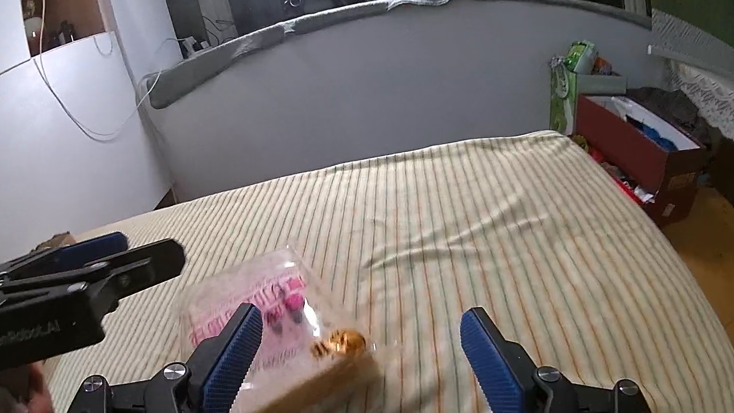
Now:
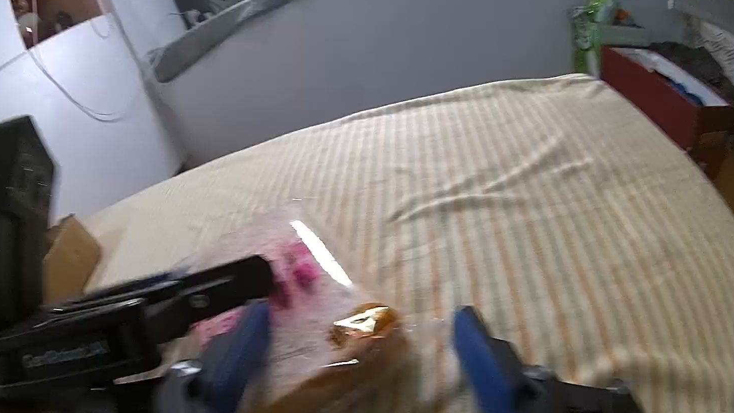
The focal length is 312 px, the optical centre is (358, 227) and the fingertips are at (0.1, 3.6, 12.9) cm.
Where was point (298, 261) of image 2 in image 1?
[285, 294]
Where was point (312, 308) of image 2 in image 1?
[297, 332]
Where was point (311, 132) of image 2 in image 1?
[297, 179]
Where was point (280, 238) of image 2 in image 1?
[273, 278]
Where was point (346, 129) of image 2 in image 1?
[329, 179]
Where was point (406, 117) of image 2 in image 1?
[384, 171]
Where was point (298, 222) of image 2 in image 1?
[287, 265]
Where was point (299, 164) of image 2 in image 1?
[286, 209]
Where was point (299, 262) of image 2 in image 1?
[286, 296]
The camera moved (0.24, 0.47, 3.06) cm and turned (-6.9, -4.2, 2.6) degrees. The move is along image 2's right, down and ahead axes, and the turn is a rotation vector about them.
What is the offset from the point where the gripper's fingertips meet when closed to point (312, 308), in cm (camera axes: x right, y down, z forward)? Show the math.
Match in image 1: (297, 332)
Lens distortion: too large to triangulate
Depth by eye ≈ 11.1 cm
Right of the camera = (x − centre x) × depth / focal length = (312 − 358) × 11.1 / 312 = -1.6 cm
Down from the camera = (y − centre y) × depth / focal length = (308 − 227) × 11.1 / 312 = 2.9 cm
From the fingertips = (right, down, depth) − fingertips = (-1.6, 2.9, 11.1) − (0.1, 3.6, 12.9) = (-1.7, -0.7, -1.8) cm
Between the fingers? maybe
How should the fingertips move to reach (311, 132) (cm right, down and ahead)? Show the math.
Match in image 1: (297, 179)
Lens distortion: too large to triangulate
Depth by eye ≈ 28.8 cm
Right of the camera ≈ -4.5 cm
Down from the camera ≈ -9.2 cm
From the fingertips = (right, down, depth) − fingertips = (-4.5, -9.2, 28.8) − (0.1, 3.6, 12.9) = (-4.6, -12.8, 15.9) cm
Between the fingers? no
